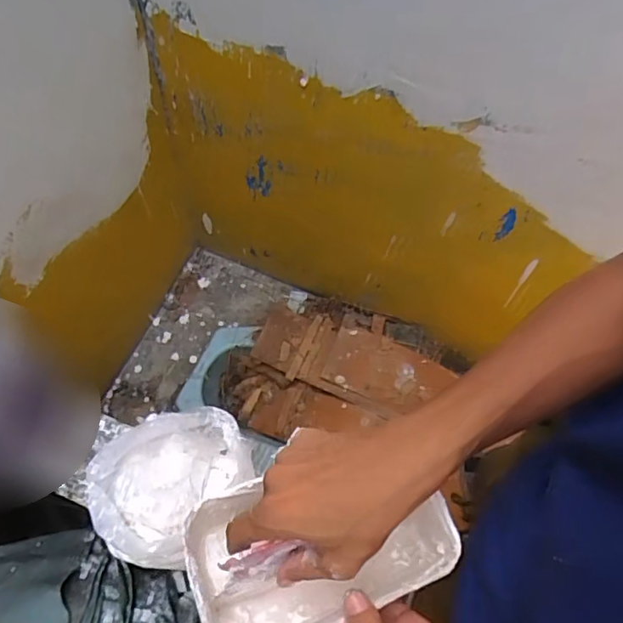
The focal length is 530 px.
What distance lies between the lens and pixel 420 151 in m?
0.94

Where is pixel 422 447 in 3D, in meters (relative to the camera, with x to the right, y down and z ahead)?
(0.067, 0.082, 0.319)

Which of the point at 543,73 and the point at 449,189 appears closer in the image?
the point at 543,73

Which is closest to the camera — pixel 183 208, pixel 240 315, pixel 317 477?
pixel 317 477

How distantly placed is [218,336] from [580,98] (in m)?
0.98

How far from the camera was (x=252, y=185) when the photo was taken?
1216 millimetres

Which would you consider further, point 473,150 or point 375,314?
point 375,314

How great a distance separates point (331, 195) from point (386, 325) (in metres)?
0.45

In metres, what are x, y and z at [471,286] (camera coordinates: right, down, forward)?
(0.351, -0.056, 1.171)

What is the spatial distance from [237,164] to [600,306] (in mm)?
939

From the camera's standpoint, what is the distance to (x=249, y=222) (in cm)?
134.0

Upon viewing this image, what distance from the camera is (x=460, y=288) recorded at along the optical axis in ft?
3.94

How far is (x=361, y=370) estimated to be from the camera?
137.1 centimetres

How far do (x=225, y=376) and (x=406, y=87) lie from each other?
0.86 m

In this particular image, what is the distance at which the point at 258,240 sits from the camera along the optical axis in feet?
4.57

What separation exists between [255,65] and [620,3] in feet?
1.93

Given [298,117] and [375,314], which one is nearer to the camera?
[298,117]

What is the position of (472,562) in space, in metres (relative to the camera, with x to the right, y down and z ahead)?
(0.163, 0.255, 0.537)

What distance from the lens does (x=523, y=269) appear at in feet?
3.45

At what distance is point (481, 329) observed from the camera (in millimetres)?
1262

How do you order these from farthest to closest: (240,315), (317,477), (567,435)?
(240,315)
(567,435)
(317,477)

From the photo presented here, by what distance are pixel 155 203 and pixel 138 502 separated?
93.9 centimetres

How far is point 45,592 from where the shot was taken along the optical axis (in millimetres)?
755
